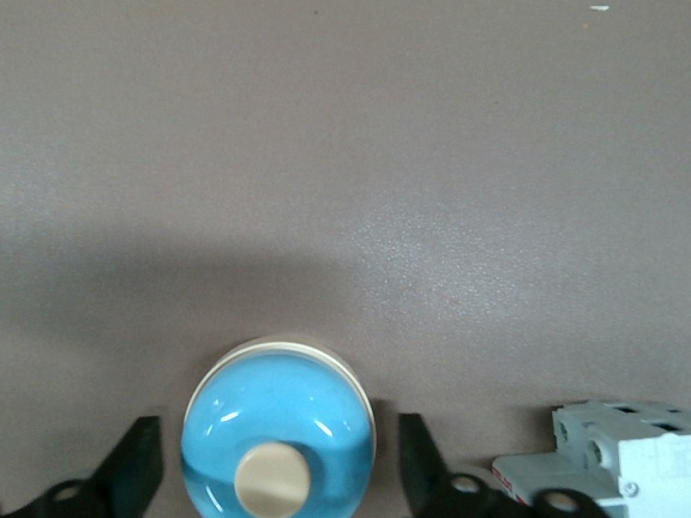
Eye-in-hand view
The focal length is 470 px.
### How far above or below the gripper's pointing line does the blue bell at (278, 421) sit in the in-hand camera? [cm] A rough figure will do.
2 up

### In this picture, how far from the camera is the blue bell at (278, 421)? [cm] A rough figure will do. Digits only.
13

